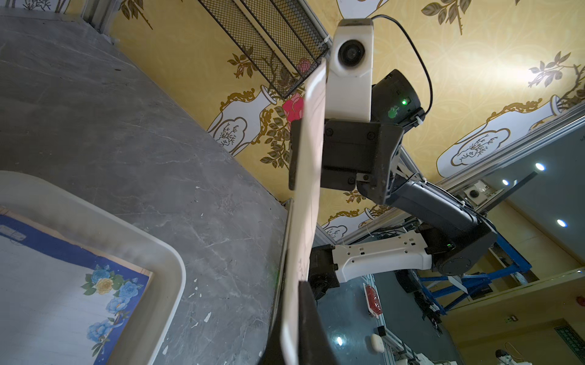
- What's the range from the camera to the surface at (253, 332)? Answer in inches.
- It's 15.5 in away.
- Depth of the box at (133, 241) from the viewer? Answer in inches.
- The camera is 11.3 in from the box at (133, 241).
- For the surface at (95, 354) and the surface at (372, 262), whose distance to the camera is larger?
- Probably the surface at (372, 262).
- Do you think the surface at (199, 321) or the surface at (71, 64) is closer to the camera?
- The surface at (199, 321) is closer to the camera.
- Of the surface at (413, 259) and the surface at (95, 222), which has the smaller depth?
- Closer: the surface at (95, 222)
